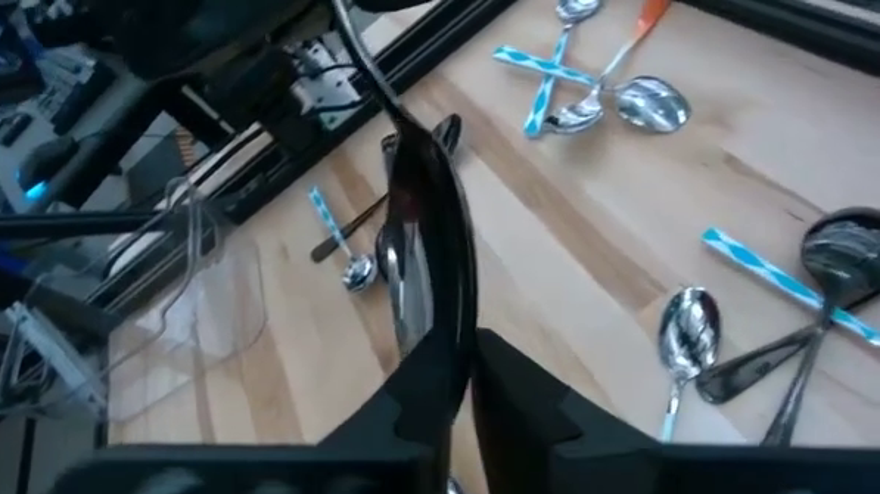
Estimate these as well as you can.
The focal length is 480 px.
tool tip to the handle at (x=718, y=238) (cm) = 27.2
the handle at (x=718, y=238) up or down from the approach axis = down
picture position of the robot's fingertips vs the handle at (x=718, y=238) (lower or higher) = lower
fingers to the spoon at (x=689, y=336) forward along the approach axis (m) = 0.156
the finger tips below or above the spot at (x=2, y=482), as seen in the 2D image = above
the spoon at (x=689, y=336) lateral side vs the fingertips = right
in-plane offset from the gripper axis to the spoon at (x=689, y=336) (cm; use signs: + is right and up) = [15.4, -8.3]
